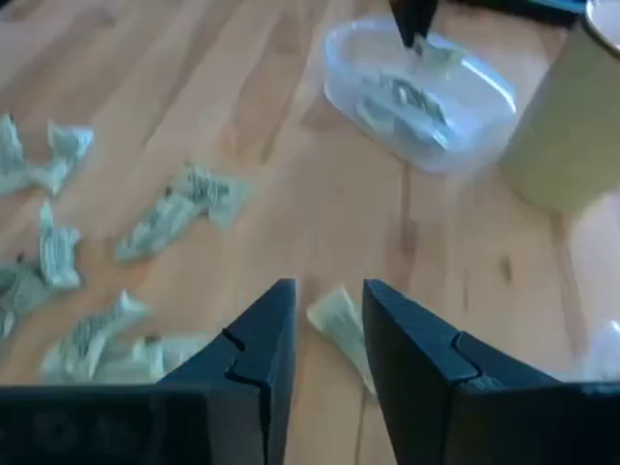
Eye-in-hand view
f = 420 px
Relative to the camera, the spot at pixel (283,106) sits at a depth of 33.9 centimetres.
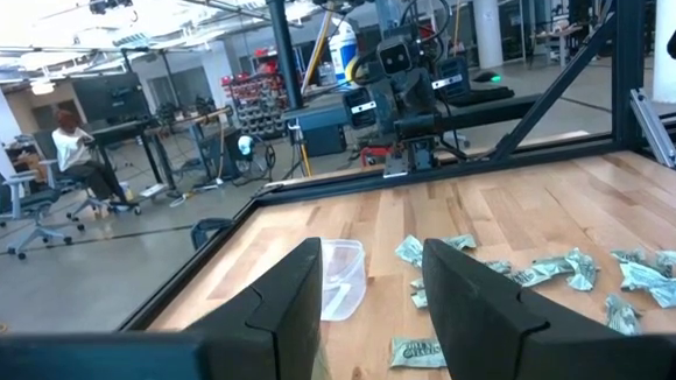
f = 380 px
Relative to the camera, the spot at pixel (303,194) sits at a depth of 65.0 centimetres.
